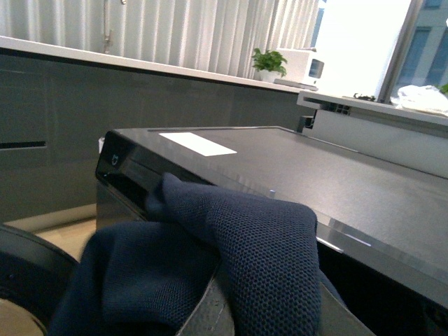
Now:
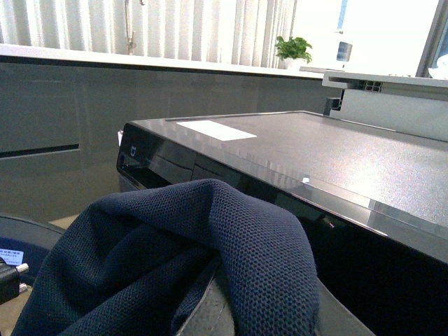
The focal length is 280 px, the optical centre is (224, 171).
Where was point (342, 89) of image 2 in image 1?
[315, 110]
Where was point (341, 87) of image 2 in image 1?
[314, 108]
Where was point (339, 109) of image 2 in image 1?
[311, 127]
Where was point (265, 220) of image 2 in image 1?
on the gripper
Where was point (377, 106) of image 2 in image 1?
[345, 127]
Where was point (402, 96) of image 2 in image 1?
[367, 121]
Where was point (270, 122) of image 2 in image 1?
[248, 137]
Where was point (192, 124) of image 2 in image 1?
[175, 137]
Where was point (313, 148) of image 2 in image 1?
[289, 167]
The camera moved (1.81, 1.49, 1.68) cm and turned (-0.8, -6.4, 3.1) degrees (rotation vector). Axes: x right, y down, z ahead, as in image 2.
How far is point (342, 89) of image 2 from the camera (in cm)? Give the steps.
In image 1: (315, 110)
Lens distortion: small
Without the rotation = (315, 110) rotated by (0.8, 6.4, -3.1) degrees = (348, 97)
Parallax in y = 97 - 89 = 8 px, too small to triangulate
Depth ≈ 73.3 cm
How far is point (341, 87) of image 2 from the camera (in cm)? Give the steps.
In image 1: (314, 108)
Lens distortion: small
Without the rotation = (314, 108) rotated by (0.8, 6.4, -3.1) degrees = (346, 95)
Parallax in y = 95 - 87 = 8 px, too small to triangulate
Depth ≈ 72.9 cm
